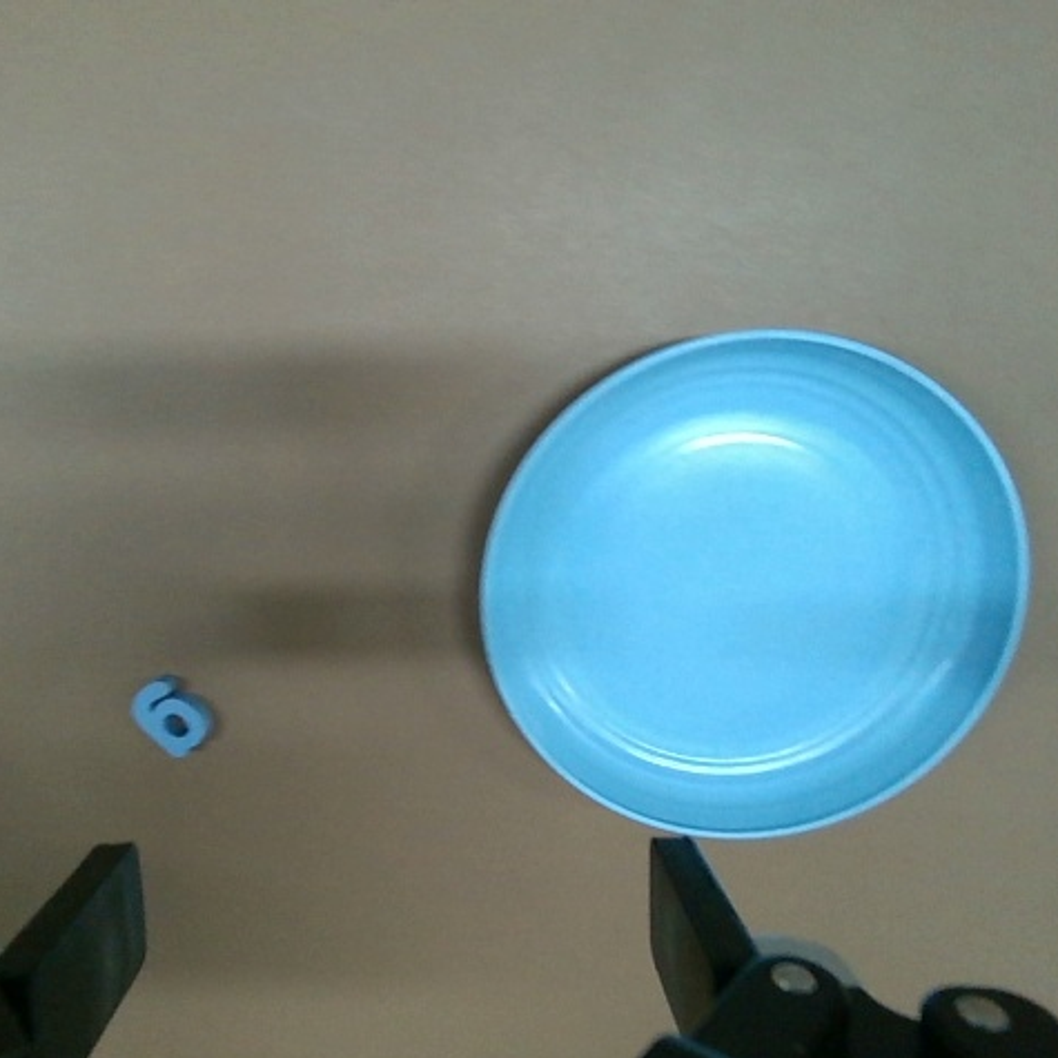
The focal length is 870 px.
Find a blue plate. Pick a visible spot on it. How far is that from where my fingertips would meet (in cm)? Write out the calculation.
Where the fingertips would meet: pixel (397, 851), depth: about 16.4 cm
Blue plate: pixel (753, 584), depth: about 33.5 cm
Ahead = object depth - fingertip depth = 33.5 - 16.4 = 17.1 cm
Right of the fingertips: about 12.7 cm
Down from the fingertips: about -4.2 cm
Straight-line distance = sqrt(ahead^2 + right^2 + down^2) = sqrt(17.1^2 + 12.7^2 + (-4.2)^2) = 21.7 cm
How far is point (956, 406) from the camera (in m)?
0.292
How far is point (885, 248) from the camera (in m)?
0.306
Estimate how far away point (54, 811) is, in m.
0.384
